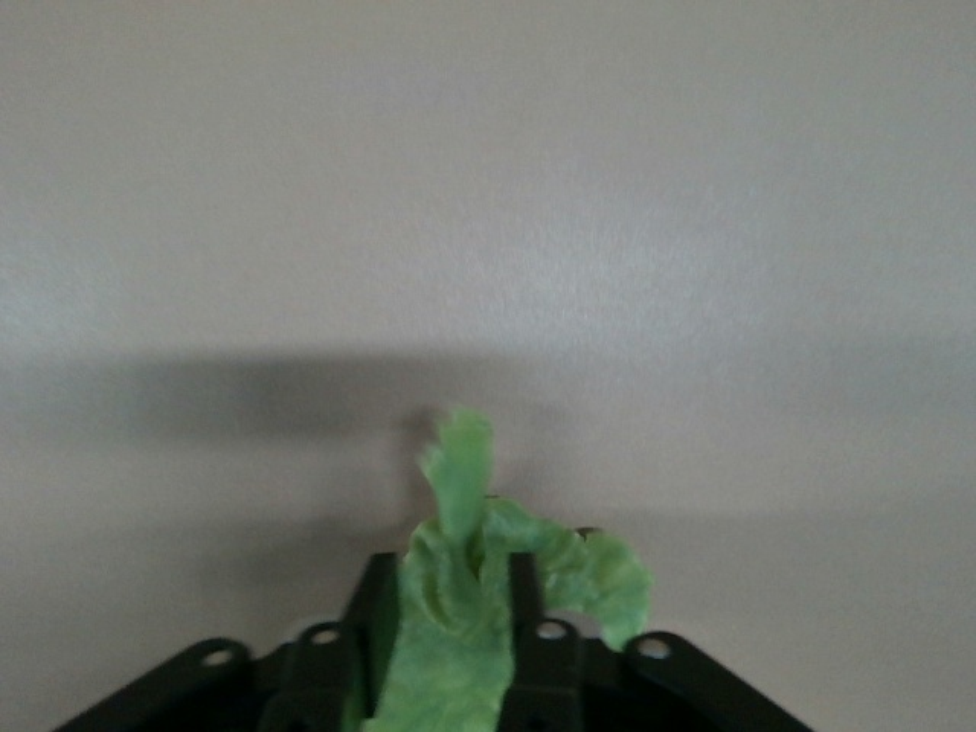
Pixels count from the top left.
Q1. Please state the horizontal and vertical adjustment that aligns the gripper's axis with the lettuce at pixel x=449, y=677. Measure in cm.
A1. 0.1 left; 2.5 down

